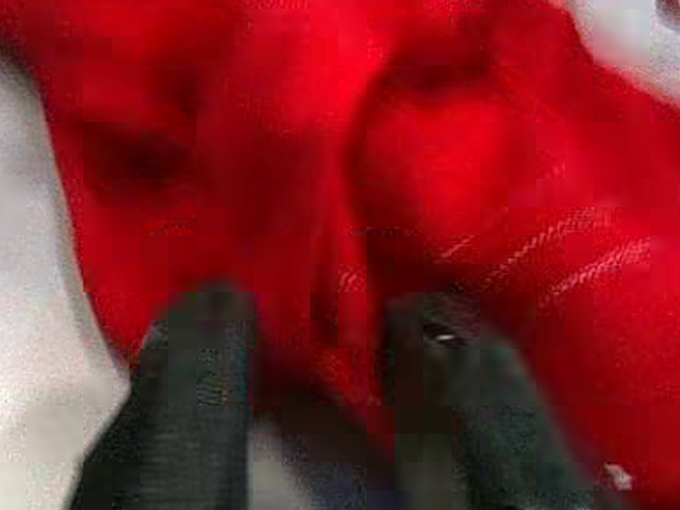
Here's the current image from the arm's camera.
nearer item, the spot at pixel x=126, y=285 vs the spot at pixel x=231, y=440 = The spot at pixel x=231, y=440
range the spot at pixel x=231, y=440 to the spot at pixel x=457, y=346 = 1.1 inches
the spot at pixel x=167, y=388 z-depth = 2.7 inches
